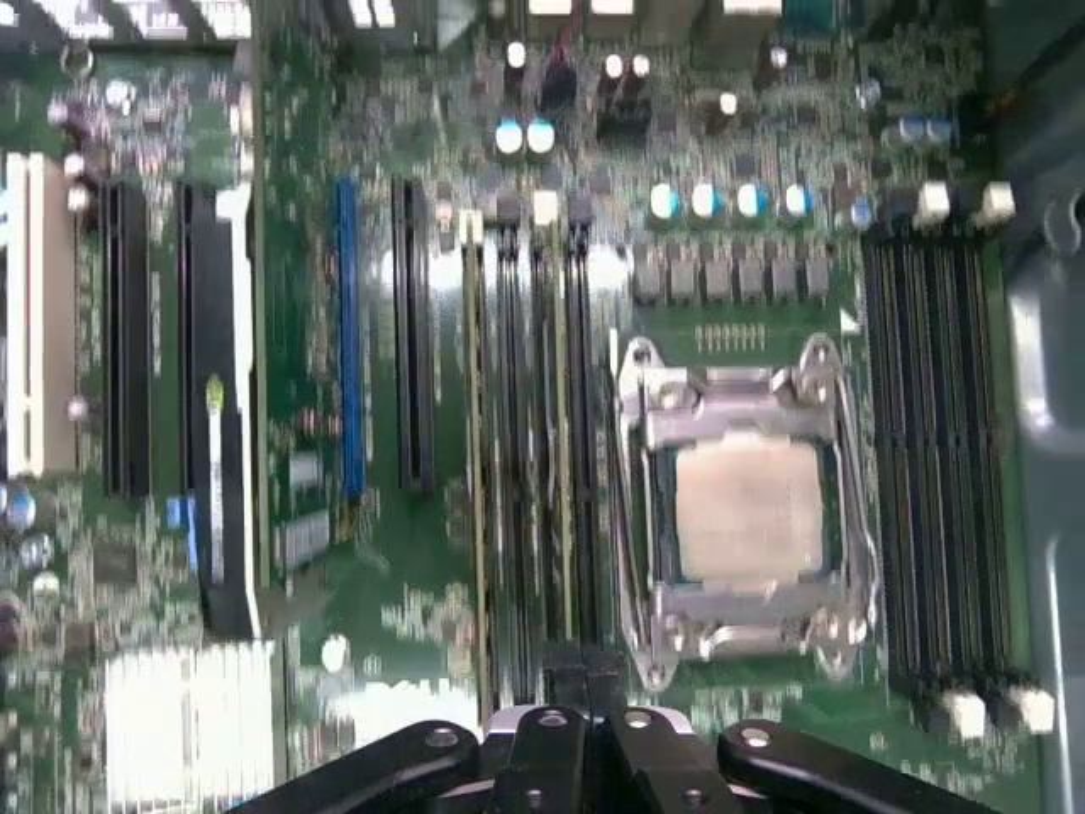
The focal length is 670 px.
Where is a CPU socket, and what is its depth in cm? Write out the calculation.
Pixel: (745, 511)
Edges: (732, 366), (751, 655)
Size in the image = √((751 - 732)² + (655 - 366)²) = 290 px
Real size ≈ 8.5 cm
Depth = focal length · real size / size in the image = 670 · 8.5 / 290 = 19.6 cm
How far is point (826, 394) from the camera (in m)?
0.200
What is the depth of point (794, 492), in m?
0.196
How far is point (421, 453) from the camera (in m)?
0.194
